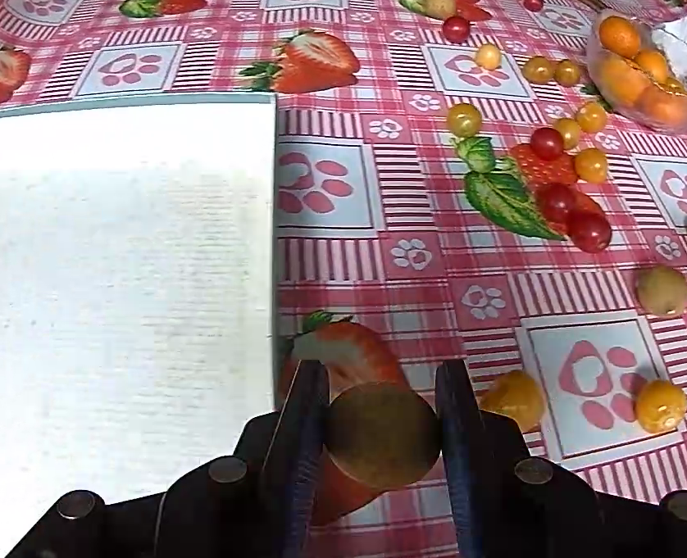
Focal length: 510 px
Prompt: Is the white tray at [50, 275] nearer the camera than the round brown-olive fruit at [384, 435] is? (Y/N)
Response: N

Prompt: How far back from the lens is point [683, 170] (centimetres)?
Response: I'd estimate 30.0 cm.

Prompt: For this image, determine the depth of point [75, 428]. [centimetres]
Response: Estimated at 17.3 cm.

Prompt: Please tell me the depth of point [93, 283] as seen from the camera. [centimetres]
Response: Roughly 21.1 cm.

